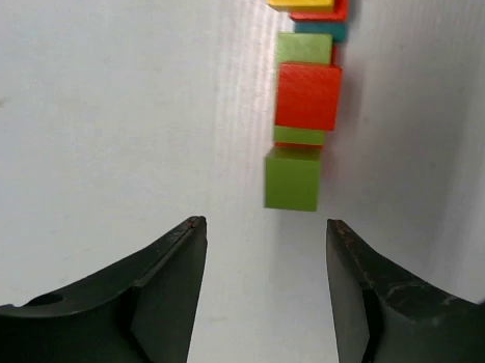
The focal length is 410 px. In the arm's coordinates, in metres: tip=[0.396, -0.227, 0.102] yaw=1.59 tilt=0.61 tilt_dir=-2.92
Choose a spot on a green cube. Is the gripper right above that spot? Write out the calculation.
Green cube: at (292, 167)
Where the gripper would land: (279, 196)
Offset right in the image ≈ 0.006 m
Offset up in the image ≈ 0.014 m
Image right, in the arm's axes = (cos(yaw), sin(yaw)) = (cos(1.59), sin(1.59)) = (-0.019, 1.000)
Image up, in the arm's axes = (-sin(yaw), cos(yaw)) = (-1.000, -0.019)
Move = offset right × image right + offset up × image up = 0.006 × (-0.019, 1.000) + 0.014 × (-1.000, -0.019) = (-0.014, 0.006) m
Goal = tip + move = (0.396, -0.227) + (-0.014, 0.006) = (0.382, -0.221) m
Distance to move = √((-0.014)² + 0.006²) = 0.015 m
Lined up (within 0.02 m)? 0.015 < 0.02, so yes
